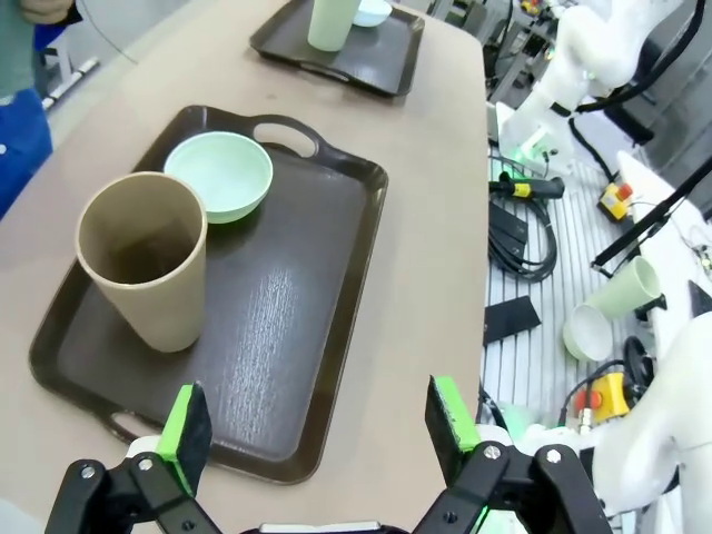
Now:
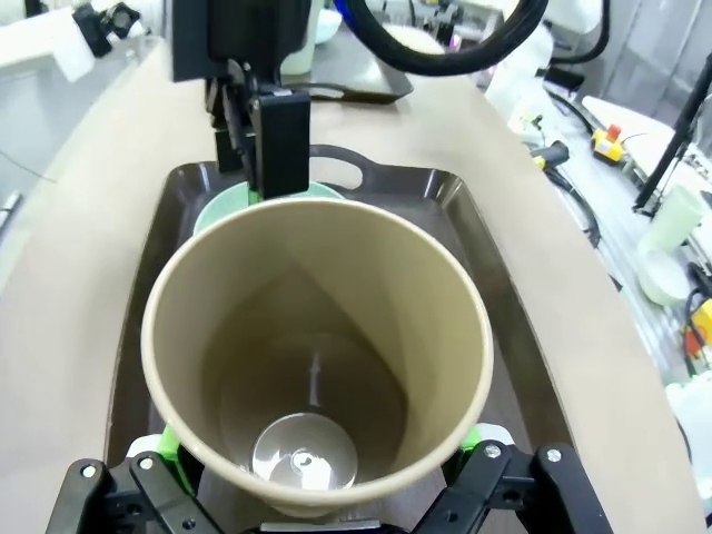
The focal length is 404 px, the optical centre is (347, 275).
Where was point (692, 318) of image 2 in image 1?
[594, 381]
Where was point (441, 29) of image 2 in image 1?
[531, 40]
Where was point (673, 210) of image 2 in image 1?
[625, 280]
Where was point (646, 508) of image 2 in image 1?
[398, 480]
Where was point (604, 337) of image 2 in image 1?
[442, 338]
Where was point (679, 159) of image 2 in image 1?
[648, 237]
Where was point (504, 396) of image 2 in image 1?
[321, 333]
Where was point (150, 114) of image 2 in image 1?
[198, 53]
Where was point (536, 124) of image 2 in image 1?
[547, 156]
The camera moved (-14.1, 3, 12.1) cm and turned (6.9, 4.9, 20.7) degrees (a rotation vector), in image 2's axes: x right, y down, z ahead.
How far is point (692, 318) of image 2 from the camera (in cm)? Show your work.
Match in image 1: (594, 381)
Lens distortion: too large to triangulate
Estimated depth ≈ 49.0 cm
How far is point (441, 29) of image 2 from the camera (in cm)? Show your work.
Match in image 1: (531, 40)
Lens distortion: too large to triangulate
Estimated depth ≈ 195.7 cm
